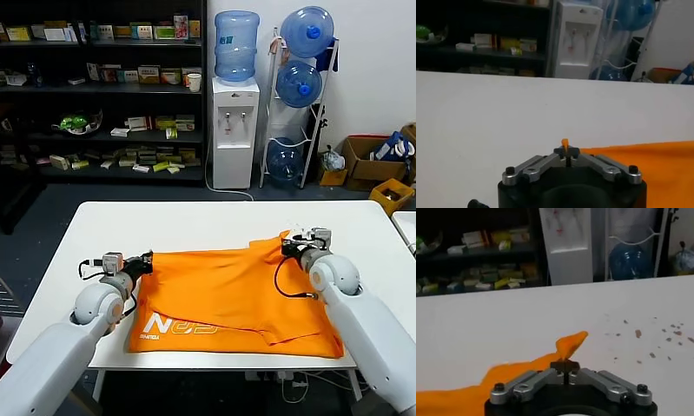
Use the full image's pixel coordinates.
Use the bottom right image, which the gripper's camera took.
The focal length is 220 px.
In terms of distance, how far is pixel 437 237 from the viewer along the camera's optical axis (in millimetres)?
1722

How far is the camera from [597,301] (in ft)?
1.316

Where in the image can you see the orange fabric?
(567, 346)

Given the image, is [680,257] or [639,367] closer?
[639,367]

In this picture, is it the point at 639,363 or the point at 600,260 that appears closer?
the point at 639,363

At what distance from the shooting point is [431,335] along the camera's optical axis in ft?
1.292

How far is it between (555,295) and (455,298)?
0.226m

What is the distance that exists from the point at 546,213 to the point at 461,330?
1.060 m

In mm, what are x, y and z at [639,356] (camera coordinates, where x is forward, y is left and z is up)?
(295, -114, -61)

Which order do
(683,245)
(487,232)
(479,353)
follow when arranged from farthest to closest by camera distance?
(487,232)
(683,245)
(479,353)

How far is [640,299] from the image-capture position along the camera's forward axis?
38.9 centimetres

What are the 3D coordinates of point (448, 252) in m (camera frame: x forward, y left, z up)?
(1.625, 0.796, 0.446)

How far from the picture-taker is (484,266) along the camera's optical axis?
1827 mm

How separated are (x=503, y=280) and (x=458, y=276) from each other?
0.454m

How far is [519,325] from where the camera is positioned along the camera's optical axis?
38.0 cm

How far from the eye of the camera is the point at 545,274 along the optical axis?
66.30 inches

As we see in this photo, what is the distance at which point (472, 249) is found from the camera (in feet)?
5.346

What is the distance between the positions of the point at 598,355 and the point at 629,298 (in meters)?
0.142
